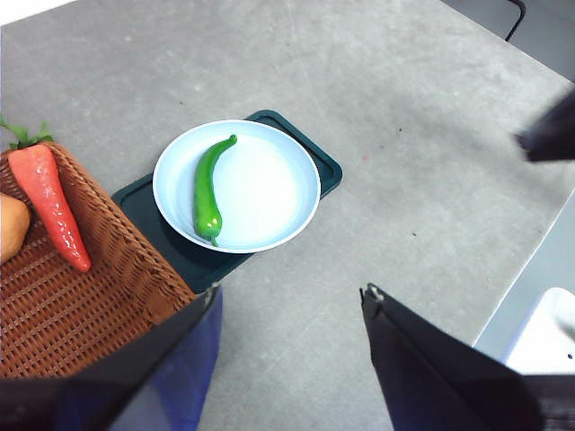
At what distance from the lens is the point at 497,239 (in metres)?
0.546

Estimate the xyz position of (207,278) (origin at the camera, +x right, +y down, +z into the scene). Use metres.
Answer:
(-0.095, 0.069, 0.449)

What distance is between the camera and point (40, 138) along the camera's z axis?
1.635ft

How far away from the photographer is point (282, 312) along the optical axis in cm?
44.4

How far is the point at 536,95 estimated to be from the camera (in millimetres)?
731

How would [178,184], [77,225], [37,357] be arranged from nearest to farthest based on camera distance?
[37,357]
[77,225]
[178,184]

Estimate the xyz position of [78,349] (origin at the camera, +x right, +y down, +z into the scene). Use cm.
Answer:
(-20.0, 12.4, 38.0)

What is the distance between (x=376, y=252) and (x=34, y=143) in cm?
42.1

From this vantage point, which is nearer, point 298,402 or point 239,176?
point 298,402

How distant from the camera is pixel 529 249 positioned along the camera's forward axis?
1.791ft

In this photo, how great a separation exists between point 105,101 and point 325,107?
1.037 feet

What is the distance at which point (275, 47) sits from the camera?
0.690 metres

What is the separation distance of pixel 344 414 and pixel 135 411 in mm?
371

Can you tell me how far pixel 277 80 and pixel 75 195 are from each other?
355 millimetres

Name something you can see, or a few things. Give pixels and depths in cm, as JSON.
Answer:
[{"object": "basket", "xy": [82, 314], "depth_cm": 39.7}]

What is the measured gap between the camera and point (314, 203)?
490 mm

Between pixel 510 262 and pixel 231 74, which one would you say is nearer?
pixel 510 262

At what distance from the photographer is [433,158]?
60.9 centimetres
